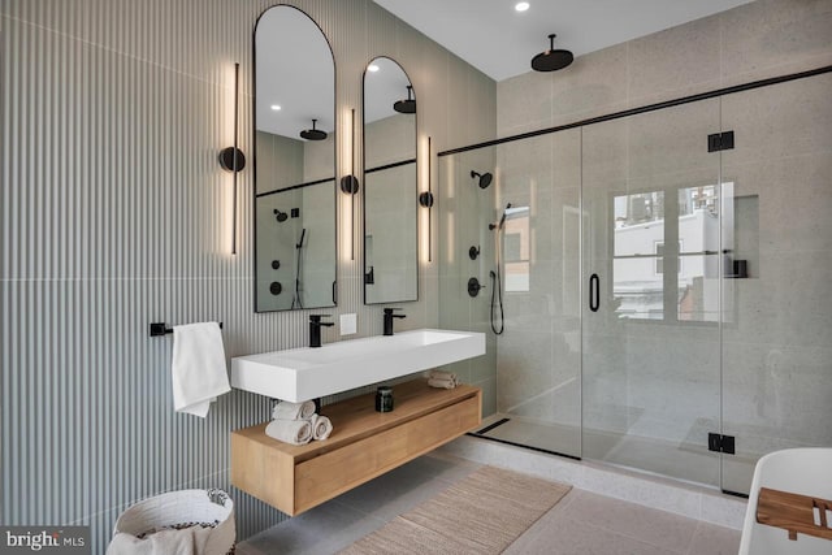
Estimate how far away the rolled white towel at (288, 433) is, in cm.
192.7
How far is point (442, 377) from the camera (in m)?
2.908
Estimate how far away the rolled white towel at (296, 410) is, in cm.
197.1
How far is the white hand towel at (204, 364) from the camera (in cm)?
183.4
